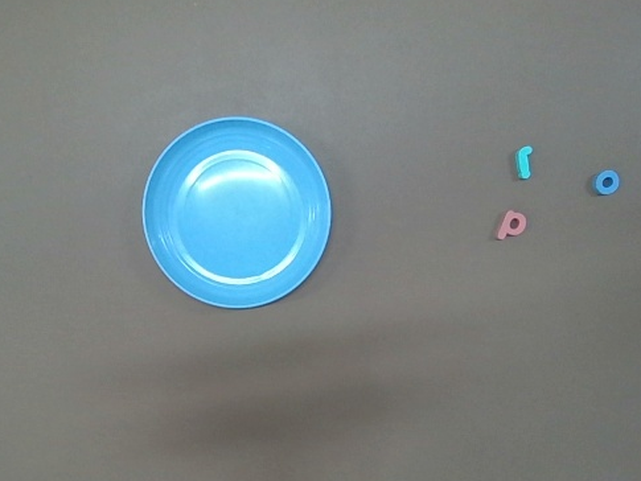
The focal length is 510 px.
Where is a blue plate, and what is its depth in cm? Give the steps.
Location: (237, 213)
Edges: (237, 118), (237, 307)
Size in the image = 307 − 118 = 189 px
True size ≈ 19.8 cm
Distance from the camera = focal length × true size / size in the image = 510 × 19.8 / 189 = 53.4 cm
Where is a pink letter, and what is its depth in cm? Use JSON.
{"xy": [513, 226], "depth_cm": 55.8}
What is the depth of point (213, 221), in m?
0.557
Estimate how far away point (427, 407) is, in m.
0.599
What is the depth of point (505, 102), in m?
0.535
